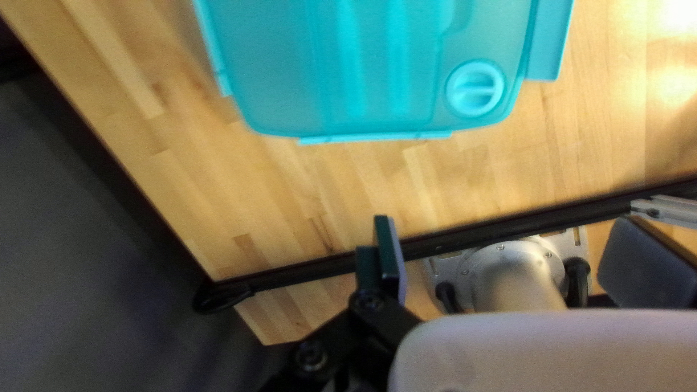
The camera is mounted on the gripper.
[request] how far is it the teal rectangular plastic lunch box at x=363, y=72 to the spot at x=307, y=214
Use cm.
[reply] Approx. 23.4 centimeters
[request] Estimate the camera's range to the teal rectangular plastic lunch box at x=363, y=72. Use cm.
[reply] Approx. 28.1 centimeters
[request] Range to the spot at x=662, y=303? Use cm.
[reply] Approx. 12.3 centimeters
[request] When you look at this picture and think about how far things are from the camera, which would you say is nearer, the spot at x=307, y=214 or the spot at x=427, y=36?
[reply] The spot at x=427, y=36
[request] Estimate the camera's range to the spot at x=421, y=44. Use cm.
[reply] Approx. 26.5 centimeters
